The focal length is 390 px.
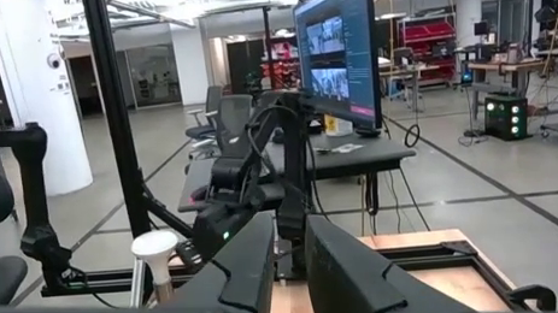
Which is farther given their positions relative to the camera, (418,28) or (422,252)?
(418,28)

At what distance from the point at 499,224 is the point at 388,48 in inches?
140.55

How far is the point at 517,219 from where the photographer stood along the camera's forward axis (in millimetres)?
2892

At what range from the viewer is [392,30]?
561.6 centimetres

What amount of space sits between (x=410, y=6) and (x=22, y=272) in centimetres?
567.2

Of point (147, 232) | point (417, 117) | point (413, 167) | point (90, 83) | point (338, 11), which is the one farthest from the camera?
point (417, 117)

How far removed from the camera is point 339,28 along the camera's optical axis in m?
1.236

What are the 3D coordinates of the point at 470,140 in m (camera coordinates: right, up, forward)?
(2.317, 0.196, 4.912)

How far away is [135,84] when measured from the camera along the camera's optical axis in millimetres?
5437

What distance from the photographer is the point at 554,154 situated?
411.2 cm

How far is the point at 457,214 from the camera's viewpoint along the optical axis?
10.036 ft

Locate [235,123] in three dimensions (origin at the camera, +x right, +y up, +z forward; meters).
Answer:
(-0.396, 0.298, 3.532)

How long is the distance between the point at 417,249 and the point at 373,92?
42.7 centimetres

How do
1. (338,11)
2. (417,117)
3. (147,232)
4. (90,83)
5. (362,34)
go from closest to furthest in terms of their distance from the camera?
(147,232) → (362,34) → (338,11) → (90,83) → (417,117)

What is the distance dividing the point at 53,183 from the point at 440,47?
5.430 metres

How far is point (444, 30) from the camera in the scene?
5672 mm

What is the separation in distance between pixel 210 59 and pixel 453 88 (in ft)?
11.936

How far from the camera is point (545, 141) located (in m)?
4.536

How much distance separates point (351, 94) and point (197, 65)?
4627 mm

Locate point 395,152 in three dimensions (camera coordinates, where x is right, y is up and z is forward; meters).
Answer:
(0.383, 0.014, 1.323)

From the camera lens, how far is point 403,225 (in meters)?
2.937

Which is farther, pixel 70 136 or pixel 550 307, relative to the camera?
pixel 70 136

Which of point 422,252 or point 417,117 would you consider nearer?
point 422,252
